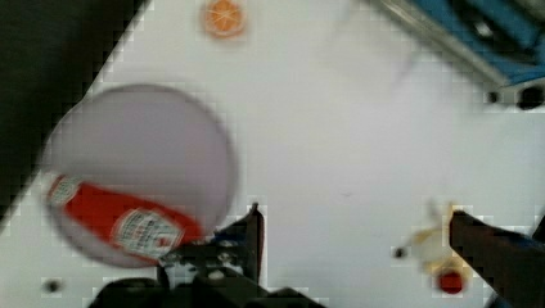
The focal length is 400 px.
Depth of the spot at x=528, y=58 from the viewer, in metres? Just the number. 0.528
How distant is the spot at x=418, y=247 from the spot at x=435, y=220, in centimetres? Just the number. 4.4
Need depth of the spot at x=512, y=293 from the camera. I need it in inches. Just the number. 5.1
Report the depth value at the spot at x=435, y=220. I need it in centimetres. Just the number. 54.6
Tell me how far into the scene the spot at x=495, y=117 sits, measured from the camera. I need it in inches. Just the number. 21.2
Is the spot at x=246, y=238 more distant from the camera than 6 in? Nope.
